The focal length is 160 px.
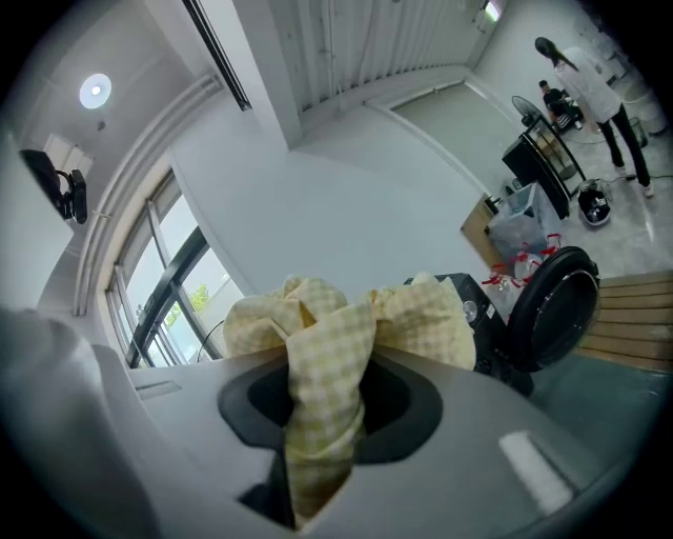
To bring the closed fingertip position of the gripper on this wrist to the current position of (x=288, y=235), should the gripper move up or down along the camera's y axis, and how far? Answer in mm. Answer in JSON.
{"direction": "up", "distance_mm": 290}

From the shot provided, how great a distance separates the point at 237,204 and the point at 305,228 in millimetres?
738

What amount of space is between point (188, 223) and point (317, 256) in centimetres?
199.0

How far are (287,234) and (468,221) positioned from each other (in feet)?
5.223

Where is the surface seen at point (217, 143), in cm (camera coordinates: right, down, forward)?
(-146.9, -153.7, 146.7)

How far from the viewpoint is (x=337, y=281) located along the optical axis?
3.896 feet

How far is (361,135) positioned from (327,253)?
4.202ft

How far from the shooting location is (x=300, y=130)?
1227 mm

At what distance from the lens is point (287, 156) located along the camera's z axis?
1.359 m

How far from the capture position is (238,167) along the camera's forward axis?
1380 millimetres

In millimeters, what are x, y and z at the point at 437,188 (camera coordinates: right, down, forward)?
(963, -692, 1228)

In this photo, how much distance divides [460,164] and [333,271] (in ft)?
5.514

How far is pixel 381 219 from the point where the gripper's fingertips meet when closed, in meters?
1.256

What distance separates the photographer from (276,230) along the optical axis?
126.8cm

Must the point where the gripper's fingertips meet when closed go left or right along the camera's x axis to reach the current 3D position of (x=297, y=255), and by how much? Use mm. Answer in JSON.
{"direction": "left", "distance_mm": 273}

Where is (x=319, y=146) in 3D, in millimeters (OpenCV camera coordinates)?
(-133, -1155, 1359)

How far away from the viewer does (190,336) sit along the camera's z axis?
1523 mm

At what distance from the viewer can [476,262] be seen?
3.656ft

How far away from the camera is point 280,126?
41.76 inches

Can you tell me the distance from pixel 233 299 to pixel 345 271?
126.8 cm

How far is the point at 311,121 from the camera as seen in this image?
1.381 meters

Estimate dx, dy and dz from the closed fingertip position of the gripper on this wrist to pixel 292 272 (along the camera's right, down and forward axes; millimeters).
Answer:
(-303, 6, 1110)
